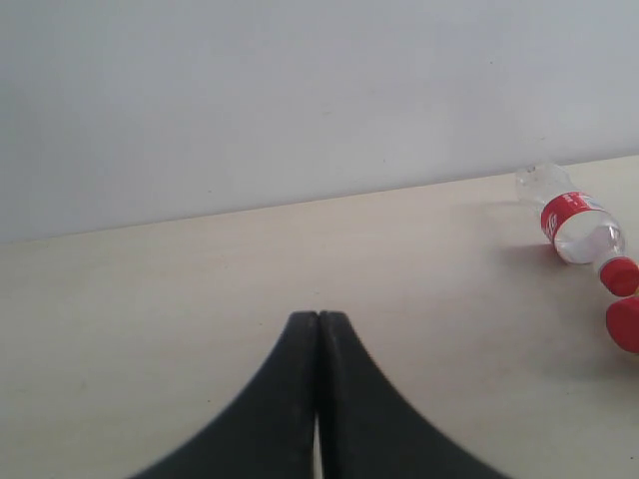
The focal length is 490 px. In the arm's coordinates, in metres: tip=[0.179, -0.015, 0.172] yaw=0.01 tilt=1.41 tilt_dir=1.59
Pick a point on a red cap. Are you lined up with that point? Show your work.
Red cap: pixel (620, 273)
Spot straight below the gripper: below the image
Offset right in the image ~ 0.228 m
Offset up in the image ~ 0.236 m
Image right, in the arm's axes = (cos(yaw), sin(yaw)) = (cos(0.01), sin(0.01)) = (1.000, 0.010)
Image up, in the arm's axes = (-sin(yaw), cos(yaw)) = (-0.010, 1.000)
Move = offset right * image right + offset up * image up = 0.228 * (1.000, 0.010) + 0.236 * (-0.010, 1.000) = (0.226, 0.238) m
New position = tip + move = (0.179, -0.015) + (0.226, 0.238) = (0.405, 0.223) m
Length of the move = sqrt(0.226**2 + 0.238**2) = 0.328 m
Lined up (within 0.02 m)? 0.328 >= 0.02, so no
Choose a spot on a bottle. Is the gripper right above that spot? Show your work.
Bottle: pixel (584, 234)
Spot straight below the gripper: below the image
Offset right in the image ~ 0.241 m
Offset up in the image ~ 0.318 m
Image right, in the arm's axes = (cos(yaw), sin(yaw)) = (cos(0.01), sin(0.01)) = (1.000, 0.010)
Image up, in the arm's axes = (-sin(yaw), cos(yaw)) = (-0.010, 1.000)
Move = offset right * image right + offset up * image up = 0.241 * (1.000, 0.010) + 0.318 * (-0.010, 1.000) = (0.238, 0.320) m
New position = tip + move = (0.179, -0.015) + (0.238, 0.320) = (0.417, 0.305) m
Length of the move = sqrt(0.238**2 + 0.320**2) = 0.399 m
Lined up (within 0.02 m)? 0.399 >= 0.02, so no
